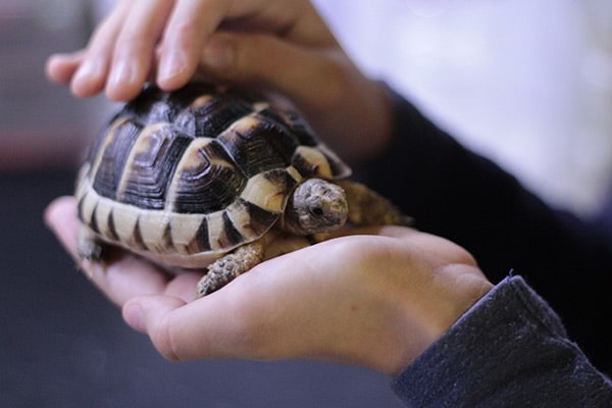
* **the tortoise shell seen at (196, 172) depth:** 401 mm
